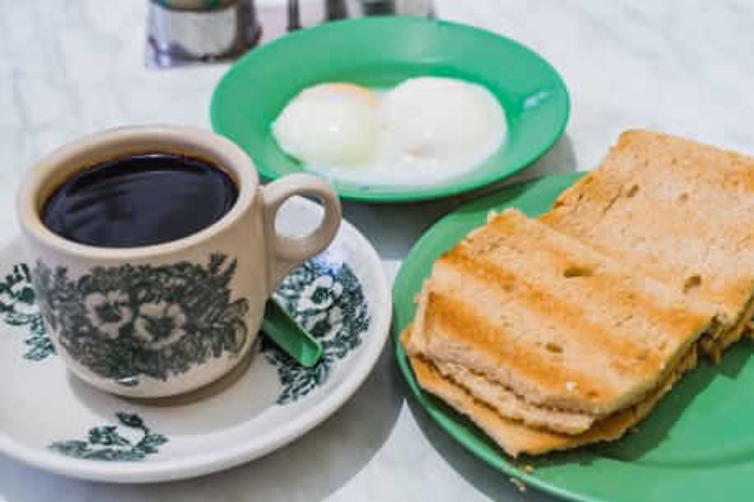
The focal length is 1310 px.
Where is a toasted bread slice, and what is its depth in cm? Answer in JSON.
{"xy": [553, 318], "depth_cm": 44.2}
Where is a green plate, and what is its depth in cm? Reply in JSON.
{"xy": [389, 69], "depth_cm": 61.9}
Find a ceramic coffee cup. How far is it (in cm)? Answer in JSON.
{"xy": [168, 280], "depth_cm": 40.2}
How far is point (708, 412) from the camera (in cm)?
43.9
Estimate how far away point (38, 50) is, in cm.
67.0
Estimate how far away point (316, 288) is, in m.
0.48
